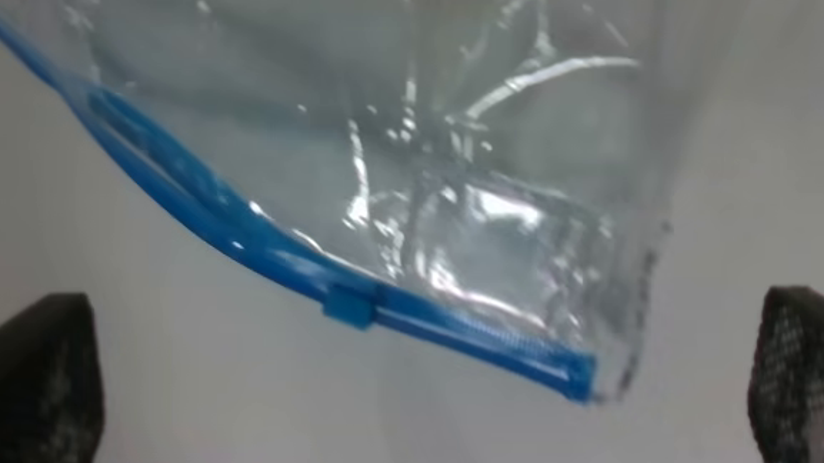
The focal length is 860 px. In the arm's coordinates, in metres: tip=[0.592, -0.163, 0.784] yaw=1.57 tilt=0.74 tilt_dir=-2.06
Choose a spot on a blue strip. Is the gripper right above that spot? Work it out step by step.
Blue strip: at (430, 323)
Going straight down, the gripper lands at: (644, 259)
Error right in the image ≈ -0.054 m
Error up in the image ≈ -0.023 m
Image right, in the arm's axes = (cos(yaw), sin(yaw)) = (cos(1.57), sin(1.57)) = (0.001, 1.000)
Image up, in the arm's axes = (-sin(yaw), cos(yaw)) = (-1.000, 0.001)
Move = error right × image right + error up × image up = -0.054 × (0.001, 1.000) + (-0.023) × (-1.000, 0.001) = (0.023, -0.054) m
Goal = tip + move = (0.592, -0.163) + (0.023, -0.054) = (0.615, -0.217) m
Distance to move = √(0.023² + (-0.054)²) = 0.059 m
Lined up (within 0.02 m)? 0.059 ≥ 0.02, so no
